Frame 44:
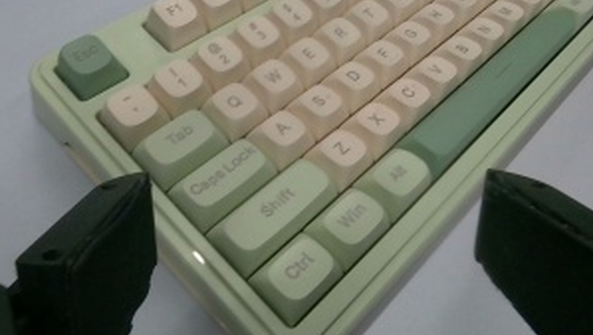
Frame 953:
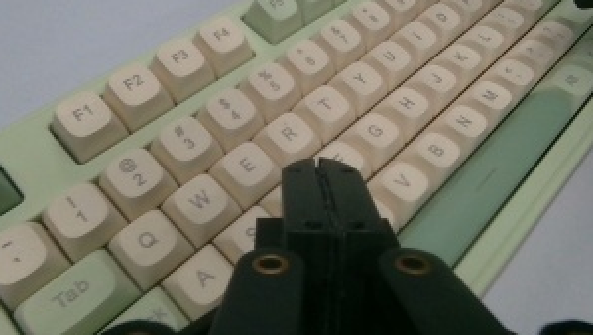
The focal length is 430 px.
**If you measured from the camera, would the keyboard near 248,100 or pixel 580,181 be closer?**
keyboard near 248,100

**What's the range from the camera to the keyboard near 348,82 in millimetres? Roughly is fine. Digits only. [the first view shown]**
161

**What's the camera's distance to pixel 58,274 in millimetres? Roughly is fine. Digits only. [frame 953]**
112

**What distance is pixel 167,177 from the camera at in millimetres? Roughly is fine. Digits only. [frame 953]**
129

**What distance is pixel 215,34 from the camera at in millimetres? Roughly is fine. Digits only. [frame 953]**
157

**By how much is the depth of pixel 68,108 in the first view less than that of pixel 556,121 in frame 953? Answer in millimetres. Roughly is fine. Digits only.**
24

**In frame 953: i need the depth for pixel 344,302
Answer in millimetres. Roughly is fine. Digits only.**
76

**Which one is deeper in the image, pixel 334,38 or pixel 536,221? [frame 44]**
pixel 334,38

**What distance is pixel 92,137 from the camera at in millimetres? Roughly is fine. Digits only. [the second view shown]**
130

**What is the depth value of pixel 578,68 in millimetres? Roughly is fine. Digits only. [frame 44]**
195

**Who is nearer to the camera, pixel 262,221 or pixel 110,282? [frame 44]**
pixel 110,282

